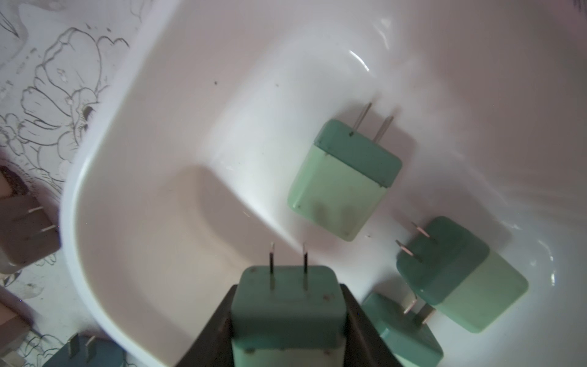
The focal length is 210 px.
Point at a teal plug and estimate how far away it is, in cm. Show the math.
Pixel: (349, 171)
Opposite edges: (312, 145), (386, 189)
Apparent span = √((386 - 312)² + (189 - 145)²) = 86 px
Real span ≈ 4.0 cm
Depth = focal length · real span / apparent span = 210 · 4.0 / 86 = 9.8 cm
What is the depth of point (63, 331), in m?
0.16
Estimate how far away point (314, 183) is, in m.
0.10
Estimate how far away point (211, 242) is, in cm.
14.0
